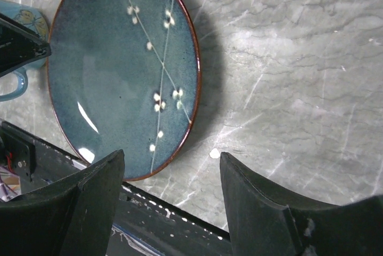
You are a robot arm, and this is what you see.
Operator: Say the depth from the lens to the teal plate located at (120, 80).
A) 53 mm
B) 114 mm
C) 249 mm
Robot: C
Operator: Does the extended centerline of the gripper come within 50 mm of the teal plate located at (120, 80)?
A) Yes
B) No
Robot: B
